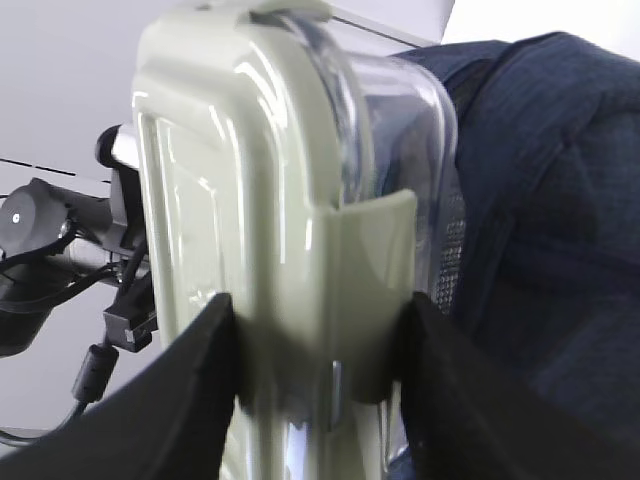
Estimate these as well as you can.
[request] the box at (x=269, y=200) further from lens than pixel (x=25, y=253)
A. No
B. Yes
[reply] A.
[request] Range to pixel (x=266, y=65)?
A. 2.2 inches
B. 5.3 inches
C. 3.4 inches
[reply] C.
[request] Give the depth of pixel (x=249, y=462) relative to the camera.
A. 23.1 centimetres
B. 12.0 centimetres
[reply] B.
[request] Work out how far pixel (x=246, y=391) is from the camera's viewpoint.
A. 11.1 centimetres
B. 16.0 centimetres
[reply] A.
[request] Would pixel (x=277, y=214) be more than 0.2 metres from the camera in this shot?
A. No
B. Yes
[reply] A.
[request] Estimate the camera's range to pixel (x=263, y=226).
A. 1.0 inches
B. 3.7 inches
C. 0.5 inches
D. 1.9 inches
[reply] B.
